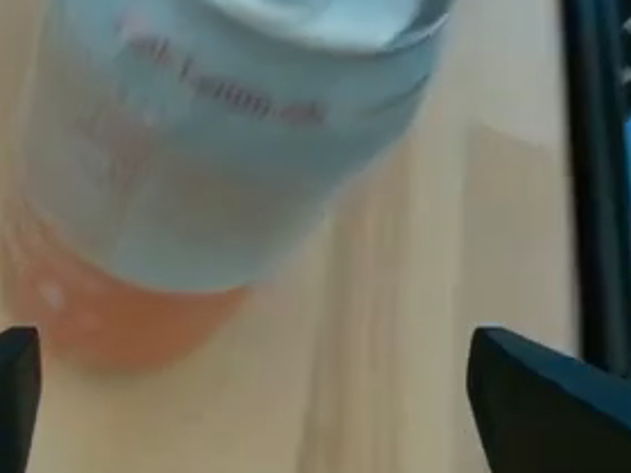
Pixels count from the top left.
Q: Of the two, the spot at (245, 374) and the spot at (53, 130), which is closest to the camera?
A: The spot at (53, 130) is the nearer one.
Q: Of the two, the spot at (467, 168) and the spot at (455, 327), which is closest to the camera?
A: The spot at (455, 327) is the nearer one.
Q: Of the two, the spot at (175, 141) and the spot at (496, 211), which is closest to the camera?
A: The spot at (175, 141) is the nearer one.
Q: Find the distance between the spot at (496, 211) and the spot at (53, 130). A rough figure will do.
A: 193 mm or so.
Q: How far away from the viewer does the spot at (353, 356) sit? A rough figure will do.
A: About 222 mm from the camera.
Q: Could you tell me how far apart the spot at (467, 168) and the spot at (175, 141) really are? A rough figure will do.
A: ~194 mm
